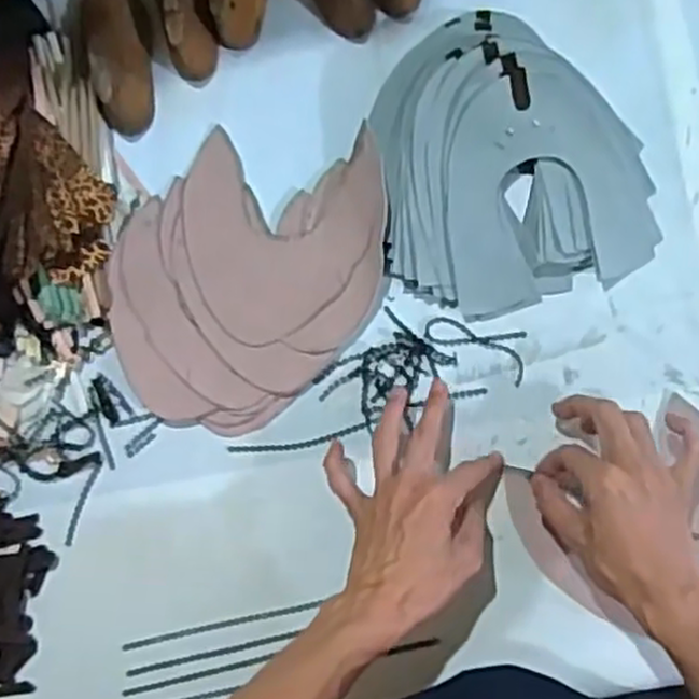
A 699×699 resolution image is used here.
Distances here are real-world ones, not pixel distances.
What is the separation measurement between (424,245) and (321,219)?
96 millimetres

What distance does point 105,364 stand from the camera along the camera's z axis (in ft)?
2.28

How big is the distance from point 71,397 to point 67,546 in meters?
0.12

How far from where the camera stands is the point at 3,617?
0.66 metres

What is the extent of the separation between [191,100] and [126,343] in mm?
217

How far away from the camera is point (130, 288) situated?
0.68 m

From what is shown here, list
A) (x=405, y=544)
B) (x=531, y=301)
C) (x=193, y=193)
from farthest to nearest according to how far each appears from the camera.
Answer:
(x=193, y=193) > (x=531, y=301) > (x=405, y=544)

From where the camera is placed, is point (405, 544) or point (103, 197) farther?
point (103, 197)

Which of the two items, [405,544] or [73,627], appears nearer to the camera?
[405,544]

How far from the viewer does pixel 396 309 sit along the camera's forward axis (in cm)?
65.7

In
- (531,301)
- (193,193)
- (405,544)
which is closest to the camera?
(405,544)

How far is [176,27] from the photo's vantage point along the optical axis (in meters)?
0.68

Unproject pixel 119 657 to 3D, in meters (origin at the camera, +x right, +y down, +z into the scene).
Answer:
(-0.179, 0.243, 0.646)

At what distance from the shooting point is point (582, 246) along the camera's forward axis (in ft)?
2.04

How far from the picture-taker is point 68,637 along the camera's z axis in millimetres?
660

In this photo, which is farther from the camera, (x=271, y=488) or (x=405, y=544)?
(x=271, y=488)

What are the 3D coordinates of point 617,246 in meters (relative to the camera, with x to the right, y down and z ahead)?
(0.209, -0.080, 0.625)

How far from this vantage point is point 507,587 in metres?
0.60

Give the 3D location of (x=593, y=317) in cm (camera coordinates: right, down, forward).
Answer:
(19.3, -2.5, 63.0)

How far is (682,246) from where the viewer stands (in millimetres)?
628

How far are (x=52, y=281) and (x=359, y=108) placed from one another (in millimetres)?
283

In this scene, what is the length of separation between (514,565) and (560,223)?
264 millimetres
